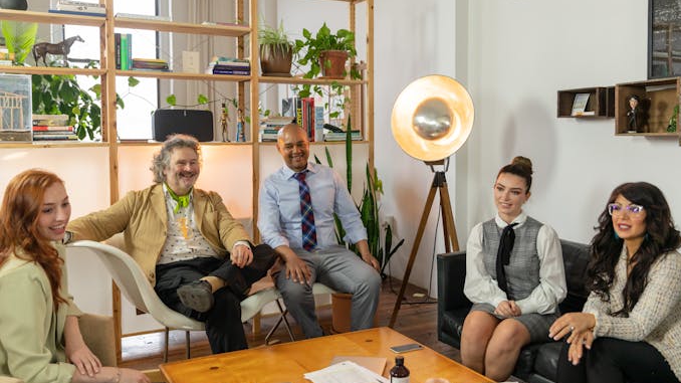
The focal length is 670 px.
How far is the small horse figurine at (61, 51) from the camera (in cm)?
423.0
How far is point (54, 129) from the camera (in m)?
3.609
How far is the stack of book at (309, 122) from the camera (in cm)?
443.4
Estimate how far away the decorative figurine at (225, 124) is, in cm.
475.8
